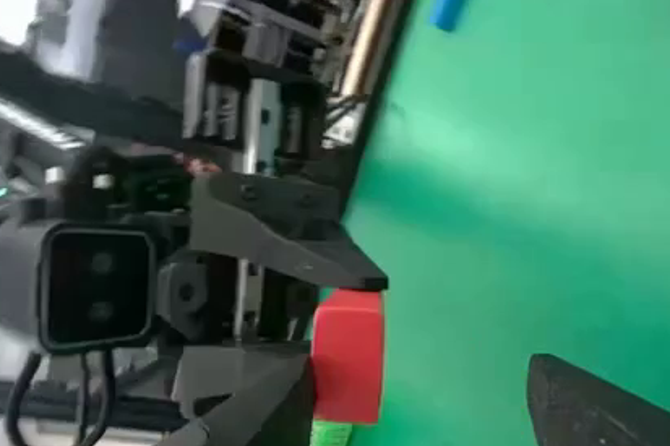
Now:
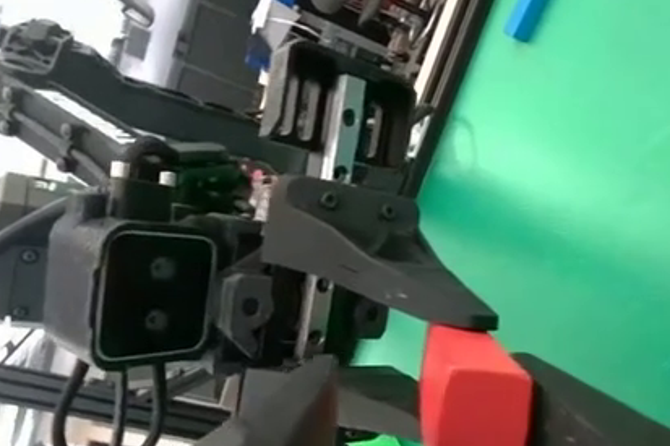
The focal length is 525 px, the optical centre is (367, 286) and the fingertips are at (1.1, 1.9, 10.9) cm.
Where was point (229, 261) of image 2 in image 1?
[165, 253]
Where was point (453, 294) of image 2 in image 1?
[351, 263]
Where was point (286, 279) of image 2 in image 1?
[220, 267]
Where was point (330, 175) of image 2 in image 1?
[252, 170]
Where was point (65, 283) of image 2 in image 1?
[11, 279]
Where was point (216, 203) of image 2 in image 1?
[162, 204]
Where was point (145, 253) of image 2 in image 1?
[84, 250]
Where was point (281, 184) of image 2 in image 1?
[201, 179]
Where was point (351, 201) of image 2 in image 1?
[270, 192]
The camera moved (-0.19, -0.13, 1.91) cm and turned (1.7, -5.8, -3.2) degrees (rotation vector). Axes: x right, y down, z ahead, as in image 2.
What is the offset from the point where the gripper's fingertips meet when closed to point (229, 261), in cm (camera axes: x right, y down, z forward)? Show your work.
In image 1: (165, 253)
Lens distortion: small
Corrected for the turn = (165, 253) rotated by (-1.7, 5.8, 3.2) degrees = (226, 260)
Disparity in x = 226 − 229 = -3 px, too small to triangulate
Estimated depth ≈ 20.2 cm
Right of the camera = (x − centre x) × depth ÷ focal length = (229 − 367) × 20.2 ÷ 525 = -5.3 cm
Down from the camera = (y − centre y) × depth ÷ focal length = (261 − 286) × 20.2 ÷ 525 = -1.0 cm
Offset = (right, down, depth) − fingertips = (-5.3, -1.0, 20.2) − (1.1, 1.9, 10.9) = (-6.4, -2.9, 9.3) cm
Between the fingers? no
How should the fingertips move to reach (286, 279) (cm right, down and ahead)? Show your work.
In image 1: (220, 267)
Lens distortion: small
Corrected for the turn = (220, 267) rotated by (-1.7, 5.8, 3.2) degrees = (277, 276)
Disparity in x = 277 − 286 = -9 px, too small to triangulate
Estimated depth ≈ 19.9 cm
Right of the camera = (x − centre x) × depth ÷ focal length = (286 − 367) × 19.9 ÷ 525 = -3.1 cm
Down from the camera = (y − centre y) × depth ÷ focal length = (279 − 286) × 19.9 ÷ 525 = -0.3 cm
Offset = (right, down, depth) − fingertips = (-3.1, -0.3, 19.9) − (1.1, 1.9, 10.9) = (-4.2, -2.2, 9.0) cm
Between the fingers? no
